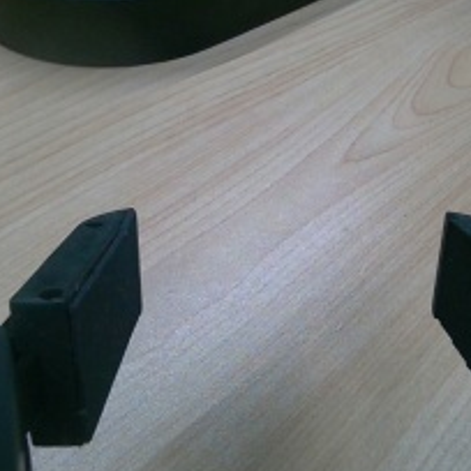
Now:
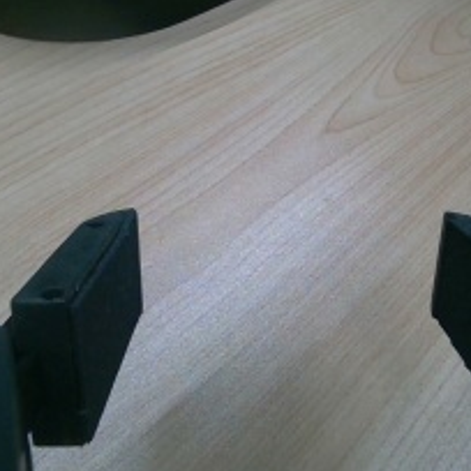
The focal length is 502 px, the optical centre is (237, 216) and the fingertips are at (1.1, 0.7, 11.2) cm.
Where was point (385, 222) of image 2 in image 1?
[401, 253]
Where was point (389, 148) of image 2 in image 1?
[406, 180]
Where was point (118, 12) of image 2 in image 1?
[145, 40]
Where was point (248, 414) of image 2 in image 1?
[268, 439]
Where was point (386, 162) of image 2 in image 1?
[403, 194]
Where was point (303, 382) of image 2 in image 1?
[322, 409]
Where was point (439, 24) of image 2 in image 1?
[456, 57]
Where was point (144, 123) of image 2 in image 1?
[168, 149]
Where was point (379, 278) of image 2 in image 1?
[396, 308]
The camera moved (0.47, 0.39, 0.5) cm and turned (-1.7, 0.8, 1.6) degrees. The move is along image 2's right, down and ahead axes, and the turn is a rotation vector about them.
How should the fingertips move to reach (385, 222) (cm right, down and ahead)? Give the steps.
In image 1: (401, 253)
Lens distortion: small, but the point shifts too little to triangulate reliably
Estimated depth ≈ 15.7 cm
Right of the camera = (x - centre x) · depth / focal length = (385 - 237) · 15.7 / 502 = 4.6 cm
Down from the camera = (y - centre y) · depth / focal length = (222 - 216) · 15.7 / 502 = 0.2 cm
Offset = (right, down, depth) - fingertips = (4.6, 0.2, 15.7) - (1.1, 0.7, 11.2) = (3.5, -0.5, 4.5) cm
Between the fingers? no
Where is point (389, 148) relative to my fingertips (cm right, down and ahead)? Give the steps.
In image 1: (406, 180)
Lens distortion: small
Without the rotation = (406, 180) rotated by (1.7, -0.8, -1.6) degrees = (397, 161)
Parallax in y = 161 - 148 = 13 px
Pixels from centre = 161 - 216 = -55 px
Depth = (focal length · move down - pixels from centre · move ahead) / parallax = (502 · 0.39 - (-55) · 0.5) / 13 = (195.78 - (-27.5)) / 13 = 223.28 / 13 = 17.2 cm
Right of the camera = (x - centre x) · depth / focal length = (389 - 237) · 17.2 / 502 = 5.2 cm
Down from the camera = (y - centre y) · depth / focal length = (148 - 216) · 17.2 / 502 = -2.3 cm
Offset = (right, down, depth) - fingertips = (5.2, -2.3, 17.2) - (1.1, 0.7, 11.2) = (4.1, -3.0, 6.0) cm
Between the fingers? no
